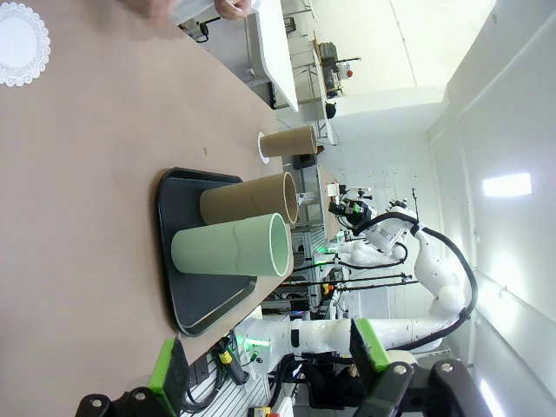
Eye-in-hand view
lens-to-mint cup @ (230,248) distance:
0.40 metres.
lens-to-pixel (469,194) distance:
3.42 metres.
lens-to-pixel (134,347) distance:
0.34 metres.
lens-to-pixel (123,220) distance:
0.36 metres.
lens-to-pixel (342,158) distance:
4.96 metres.
